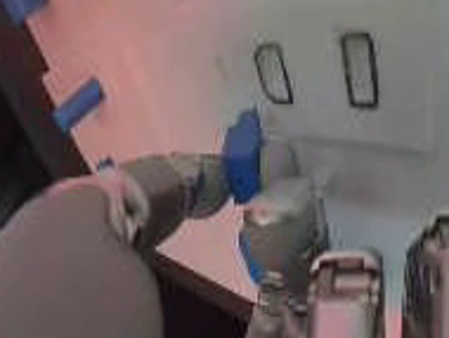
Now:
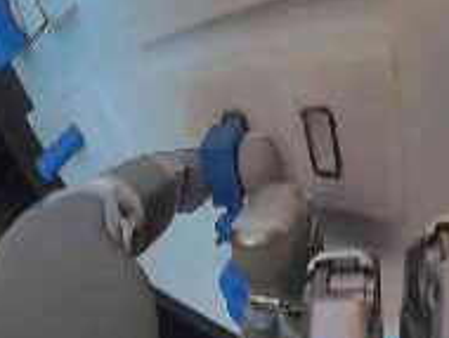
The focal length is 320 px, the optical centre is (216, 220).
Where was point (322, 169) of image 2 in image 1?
[358, 99]
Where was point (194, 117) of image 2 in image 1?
[226, 56]
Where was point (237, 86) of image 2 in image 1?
[274, 18]
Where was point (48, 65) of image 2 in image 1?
[69, 17]
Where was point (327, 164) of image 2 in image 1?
[364, 94]
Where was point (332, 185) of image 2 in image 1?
[367, 117]
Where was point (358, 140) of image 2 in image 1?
[395, 69]
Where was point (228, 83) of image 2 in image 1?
[263, 16]
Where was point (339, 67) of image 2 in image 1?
out of view
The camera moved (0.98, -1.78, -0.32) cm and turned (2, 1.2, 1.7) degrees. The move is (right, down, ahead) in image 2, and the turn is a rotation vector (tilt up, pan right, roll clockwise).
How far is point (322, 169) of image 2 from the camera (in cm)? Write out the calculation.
Match in image 1: (358, 99)
Lens distortion: too large to triangulate
Depth by eye ≈ 11.4 cm
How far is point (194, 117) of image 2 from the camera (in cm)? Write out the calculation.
Match in image 1: (226, 56)
Lens distortion: too large to triangulate
Depth by eye ≈ 14.5 cm
